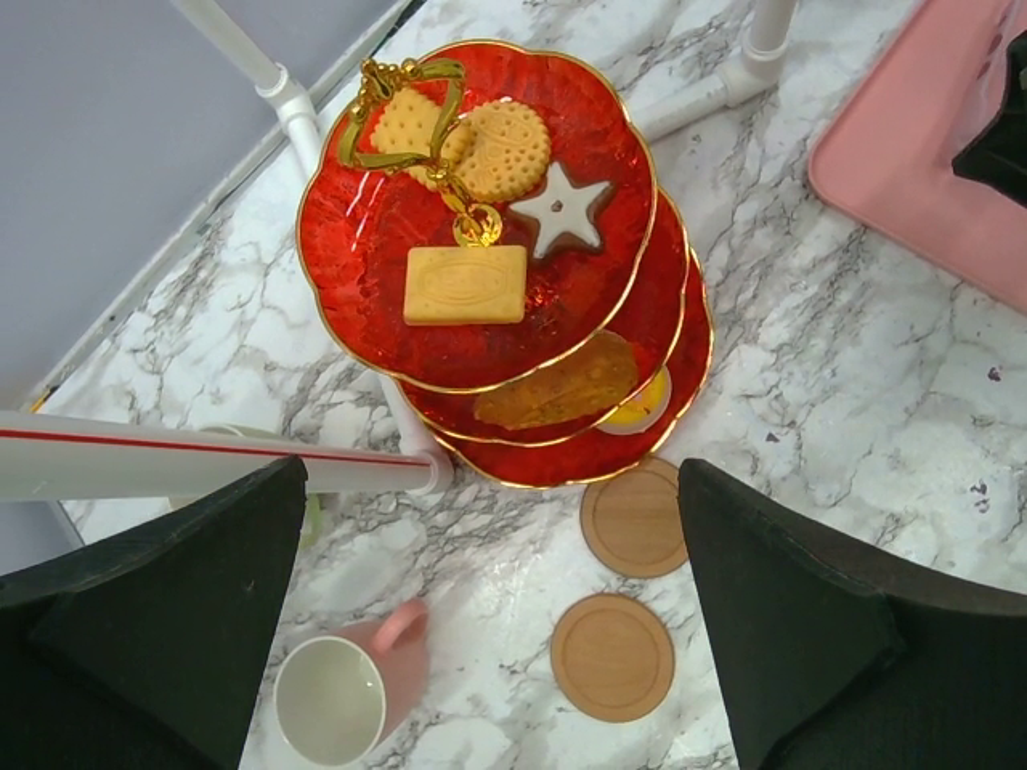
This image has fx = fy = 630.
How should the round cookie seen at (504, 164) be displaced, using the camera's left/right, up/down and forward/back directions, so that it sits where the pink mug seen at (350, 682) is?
Left 0.123 meters / down 0.326 meters / forward 0.200 meters.
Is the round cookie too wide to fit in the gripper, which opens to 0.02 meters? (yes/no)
Yes.
